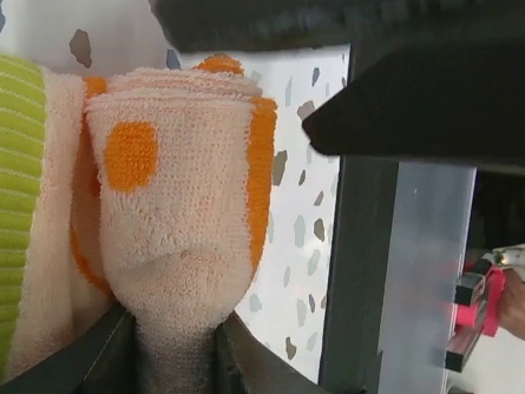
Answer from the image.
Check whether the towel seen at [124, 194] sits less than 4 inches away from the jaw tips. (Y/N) Y
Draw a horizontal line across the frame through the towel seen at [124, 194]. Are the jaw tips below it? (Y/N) Y
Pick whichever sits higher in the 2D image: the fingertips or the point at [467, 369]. the fingertips
